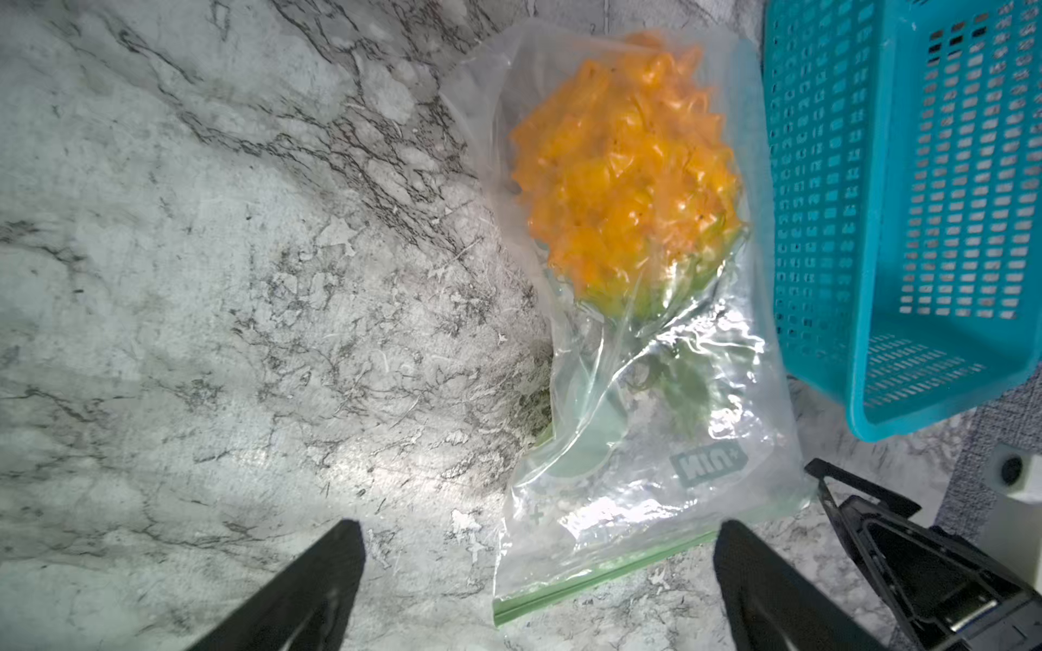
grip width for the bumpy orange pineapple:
9.9 cm
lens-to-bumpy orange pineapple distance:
16.3 cm
